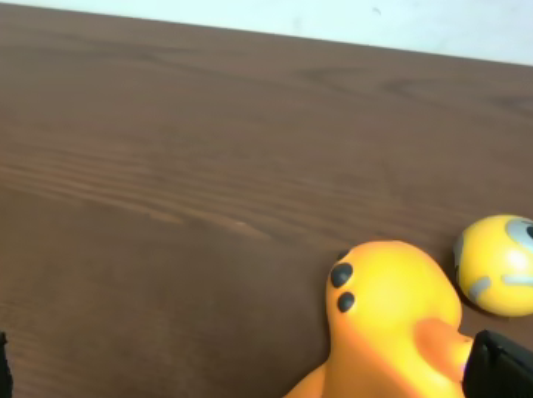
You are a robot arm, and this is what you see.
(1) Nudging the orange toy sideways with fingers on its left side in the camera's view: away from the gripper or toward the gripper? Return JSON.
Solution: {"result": "away from the gripper"}
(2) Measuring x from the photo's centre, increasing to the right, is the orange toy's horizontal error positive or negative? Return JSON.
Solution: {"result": "positive"}
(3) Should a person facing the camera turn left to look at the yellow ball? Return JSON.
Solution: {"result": "yes"}
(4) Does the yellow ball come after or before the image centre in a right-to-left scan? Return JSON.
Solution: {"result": "before"}
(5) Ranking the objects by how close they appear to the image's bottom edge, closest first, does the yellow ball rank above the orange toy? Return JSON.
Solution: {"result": "no"}
